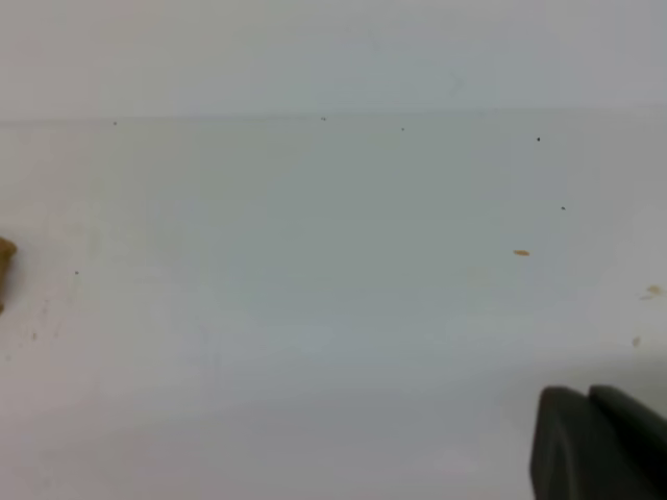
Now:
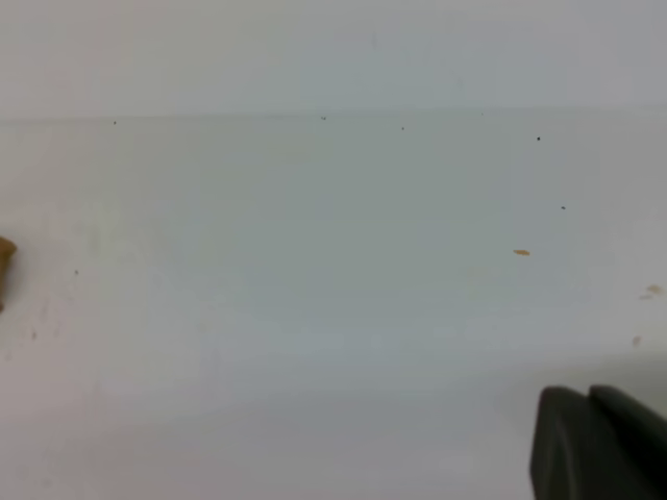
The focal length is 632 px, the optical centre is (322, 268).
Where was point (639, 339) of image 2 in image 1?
[638, 339]
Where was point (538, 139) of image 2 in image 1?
[537, 139]
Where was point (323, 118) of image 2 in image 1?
[322, 118]
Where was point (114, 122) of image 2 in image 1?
[112, 122]
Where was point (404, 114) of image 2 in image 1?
[403, 114]
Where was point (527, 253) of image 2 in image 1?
[526, 253]
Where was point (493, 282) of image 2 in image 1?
[492, 283]
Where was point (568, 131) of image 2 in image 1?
[567, 132]
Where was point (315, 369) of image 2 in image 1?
[313, 369]
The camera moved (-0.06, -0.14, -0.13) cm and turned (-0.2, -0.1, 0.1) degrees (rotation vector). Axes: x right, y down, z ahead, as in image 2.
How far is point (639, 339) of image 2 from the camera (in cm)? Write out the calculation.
Same point in image 1: (638, 339)
Lens distortion: small
Corrected for the turn = (638, 339) rotated by (0.2, 0.1, -0.1) degrees = (639, 336)
Shift in y = 336 - 339 = -3 px, too small to triangulate
Depth by eye ~ 39.2 cm
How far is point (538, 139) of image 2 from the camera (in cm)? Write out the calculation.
Same point in image 1: (537, 139)
Lens distortion: small
Corrected for the turn = (537, 139) rotated by (0.2, 0.1, -0.1) degrees = (538, 136)
Shift in y = 136 - 139 = -3 px, too small to triangulate
Depth by eye ~ 58.1 cm
